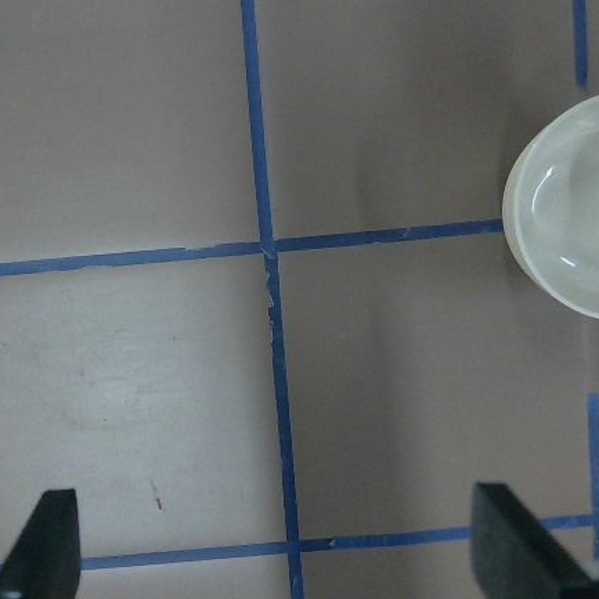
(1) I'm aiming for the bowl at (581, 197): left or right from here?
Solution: My answer: right.
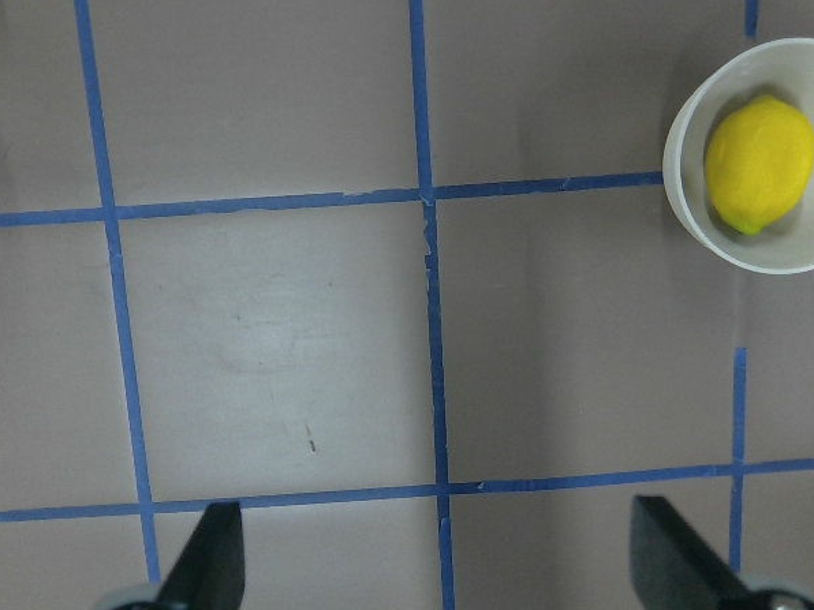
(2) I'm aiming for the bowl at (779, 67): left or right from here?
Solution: My answer: right.
